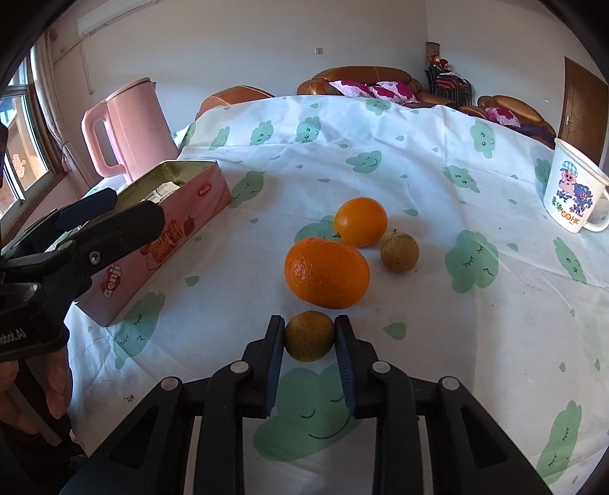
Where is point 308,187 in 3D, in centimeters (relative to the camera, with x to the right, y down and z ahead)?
(0.1, -7.8, 23.7)

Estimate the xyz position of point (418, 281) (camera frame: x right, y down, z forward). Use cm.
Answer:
(7.3, 1.3, 14.2)

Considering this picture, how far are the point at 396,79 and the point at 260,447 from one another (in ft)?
11.938

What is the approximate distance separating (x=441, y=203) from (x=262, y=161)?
0.243 meters

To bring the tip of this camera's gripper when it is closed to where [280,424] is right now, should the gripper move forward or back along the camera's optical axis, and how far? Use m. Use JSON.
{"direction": "back", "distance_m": 0.032}

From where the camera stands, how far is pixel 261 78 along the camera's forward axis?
191.1 cm

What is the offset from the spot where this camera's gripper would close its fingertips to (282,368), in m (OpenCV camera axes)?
(-0.015, 0.022, -0.011)

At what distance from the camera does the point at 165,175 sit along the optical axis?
11.37 inches

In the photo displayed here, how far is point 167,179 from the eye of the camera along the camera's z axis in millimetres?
295

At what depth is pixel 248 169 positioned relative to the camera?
0.950 ft

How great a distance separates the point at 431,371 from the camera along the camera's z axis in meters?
0.103

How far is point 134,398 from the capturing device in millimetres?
105

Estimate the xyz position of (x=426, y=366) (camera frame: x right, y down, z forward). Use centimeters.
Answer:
(6.4, 5.6, 10.6)

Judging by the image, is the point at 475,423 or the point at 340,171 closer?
the point at 475,423

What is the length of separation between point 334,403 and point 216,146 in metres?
0.467

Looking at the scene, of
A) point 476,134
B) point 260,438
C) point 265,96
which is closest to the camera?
point 260,438

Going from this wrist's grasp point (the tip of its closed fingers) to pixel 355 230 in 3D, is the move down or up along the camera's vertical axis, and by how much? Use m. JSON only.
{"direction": "up", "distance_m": 0.058}

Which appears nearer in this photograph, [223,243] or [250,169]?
[223,243]

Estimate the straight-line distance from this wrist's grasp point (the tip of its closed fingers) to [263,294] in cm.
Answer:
4.2

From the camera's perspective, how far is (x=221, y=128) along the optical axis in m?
0.402

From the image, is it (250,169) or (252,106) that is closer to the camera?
(250,169)

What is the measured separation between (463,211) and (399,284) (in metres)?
0.111

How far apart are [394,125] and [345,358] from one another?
1.116 feet

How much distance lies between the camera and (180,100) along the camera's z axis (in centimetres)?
163.3

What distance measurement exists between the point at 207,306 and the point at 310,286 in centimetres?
8.4

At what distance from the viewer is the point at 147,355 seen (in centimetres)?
12.7

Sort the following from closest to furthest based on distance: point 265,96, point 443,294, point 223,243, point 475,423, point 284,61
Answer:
point 475,423 → point 443,294 → point 223,243 → point 265,96 → point 284,61
